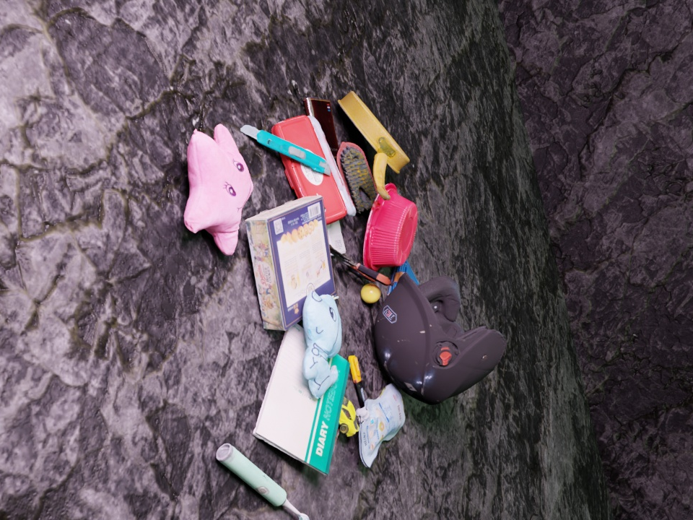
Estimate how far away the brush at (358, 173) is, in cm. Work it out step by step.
Opposite edges: (343, 141), (370, 209)
True size across the view ≈ 14.8 cm
Size in pixels = √((370 − 343)² + (209 − 141)²) = 73 px
Focal length ≈ 660 px
Depth = focal length × true size ÷ size in pixels = 660 × 14.8 ÷ 73 = 133.8 cm
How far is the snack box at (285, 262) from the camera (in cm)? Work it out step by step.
Opposite edges: (280, 205), (299, 320)
True size across the view ≈ 19.0 cm
Size in pixels = √((299 − 280)² + (320 − 205)²) = 117 px
Depth = focal length × true size ÷ size in pixels = 660 × 19.0 ÷ 117 = 107.2 cm
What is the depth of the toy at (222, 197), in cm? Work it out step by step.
Opposite edges: (227, 128), (219, 249)
True size across the view ≈ 17.3 cm
Size in pixels = √((227 − 219)² + (249 − 128)²) = 121 px
Depth = focal length × true size ÷ size in pixels = 660 × 17.3 ÷ 121 = 94.4 cm
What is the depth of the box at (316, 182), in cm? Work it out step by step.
Opposite edges: (289, 118), (333, 222)
True size across the view ≈ 20.6 cm
Size in pixels = √((333 − 289)² + (222 − 118)²) = 113 px
Depth = focal length × true size ÷ size in pixels = 660 × 20.6 ÷ 113 = 120.3 cm
